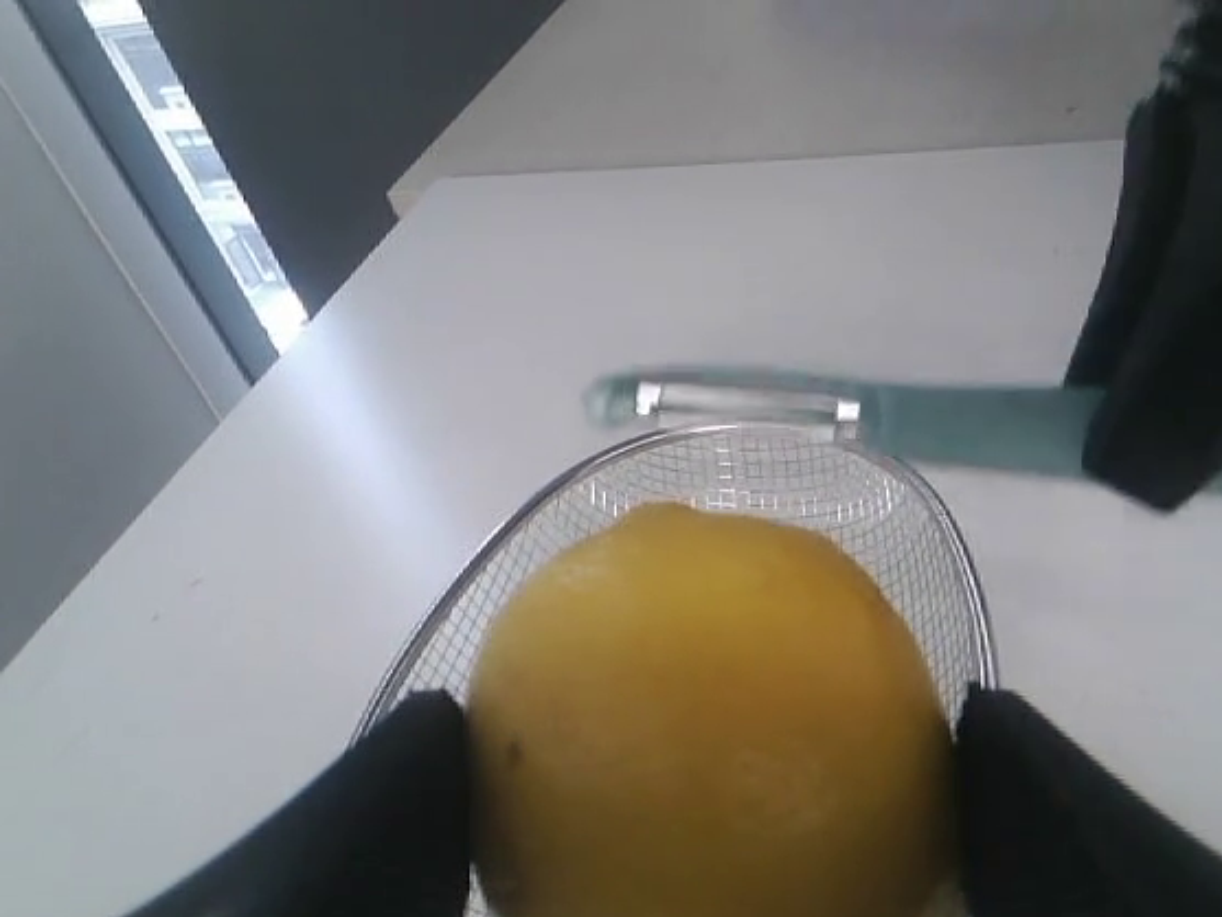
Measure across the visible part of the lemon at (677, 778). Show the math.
Real span ≈ 4.8 cm
Endpoints: (474, 778), (951, 778)
Span in pixels = 951 - 474 = 477 px
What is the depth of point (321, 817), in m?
0.09
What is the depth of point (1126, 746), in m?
0.38
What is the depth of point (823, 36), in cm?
94.5
